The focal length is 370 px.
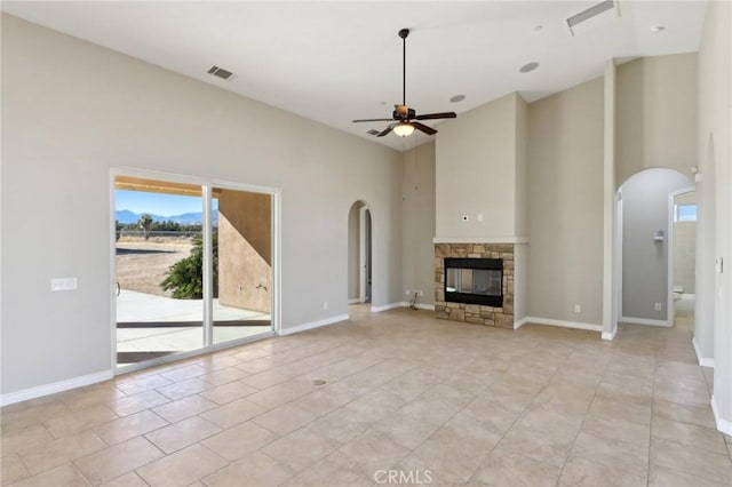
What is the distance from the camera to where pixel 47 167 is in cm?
374

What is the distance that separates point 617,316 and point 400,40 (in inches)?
238

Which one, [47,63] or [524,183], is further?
[524,183]

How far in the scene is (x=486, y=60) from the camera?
17.1ft

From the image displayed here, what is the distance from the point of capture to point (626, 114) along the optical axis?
616 cm

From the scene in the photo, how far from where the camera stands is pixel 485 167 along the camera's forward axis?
6922 millimetres

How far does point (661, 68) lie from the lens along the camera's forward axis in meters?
5.83

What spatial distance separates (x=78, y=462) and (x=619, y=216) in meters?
7.89

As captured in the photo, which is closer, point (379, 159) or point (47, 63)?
point (47, 63)

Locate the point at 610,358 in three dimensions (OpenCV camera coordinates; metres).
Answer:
(3.26, 1.54, 4.91)

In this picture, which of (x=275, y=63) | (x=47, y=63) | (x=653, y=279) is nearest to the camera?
(x=47, y=63)

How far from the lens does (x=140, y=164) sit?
4.41 m

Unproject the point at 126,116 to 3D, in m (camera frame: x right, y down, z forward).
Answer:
(-2.79, -1.49, 4.29)

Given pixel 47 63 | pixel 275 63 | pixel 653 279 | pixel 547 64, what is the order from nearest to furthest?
pixel 47 63 → pixel 275 63 → pixel 547 64 → pixel 653 279

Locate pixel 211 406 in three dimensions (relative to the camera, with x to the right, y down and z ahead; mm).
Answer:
(-1470, 1545, 3488)

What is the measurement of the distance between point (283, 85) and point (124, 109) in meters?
2.03

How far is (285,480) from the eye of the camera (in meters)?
2.39

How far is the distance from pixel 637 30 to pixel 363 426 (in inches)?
240

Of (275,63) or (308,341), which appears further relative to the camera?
(308,341)

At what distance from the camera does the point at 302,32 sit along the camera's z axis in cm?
408

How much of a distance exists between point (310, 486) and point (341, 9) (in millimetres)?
4199

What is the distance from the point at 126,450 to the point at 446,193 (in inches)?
251

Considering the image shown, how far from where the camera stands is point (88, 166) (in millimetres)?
4020
